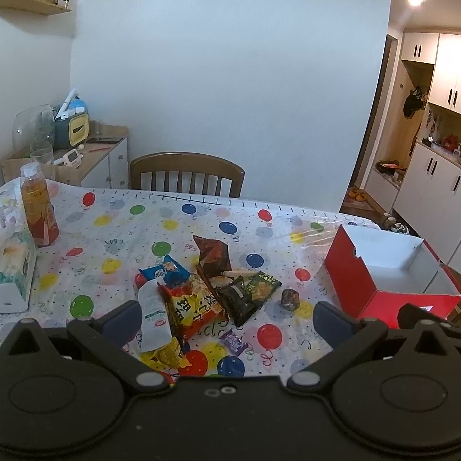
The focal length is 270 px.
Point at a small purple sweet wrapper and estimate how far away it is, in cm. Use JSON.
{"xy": [233, 341], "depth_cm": 38.7}
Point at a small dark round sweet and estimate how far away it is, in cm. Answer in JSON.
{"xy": [289, 299], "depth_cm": 45.4}
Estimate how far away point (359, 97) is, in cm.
113.2
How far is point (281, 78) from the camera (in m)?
1.086
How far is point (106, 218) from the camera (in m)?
0.608
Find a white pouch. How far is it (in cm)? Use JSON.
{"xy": [154, 315], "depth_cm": 35.3}
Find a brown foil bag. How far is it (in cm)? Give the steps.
Position in the image: (212, 253)
Opposite edges: (209, 239), (219, 275)
Size in the image = √((219 - 209)² + (275 - 239)²) = 37 px
Actual size ≈ 7.1 cm
Distance = focal length · actual size / size in the image = 270 · 7.1 / 37 = 51.8 cm
